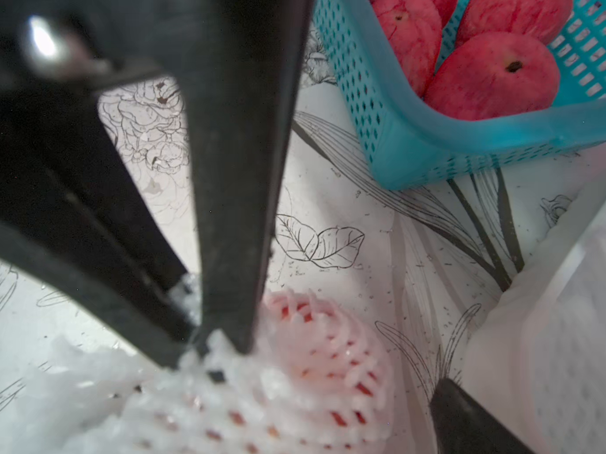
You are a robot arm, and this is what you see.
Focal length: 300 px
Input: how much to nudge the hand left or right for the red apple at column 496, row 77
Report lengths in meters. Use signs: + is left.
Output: -0.121
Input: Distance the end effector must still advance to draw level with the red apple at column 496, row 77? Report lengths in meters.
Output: 0.132
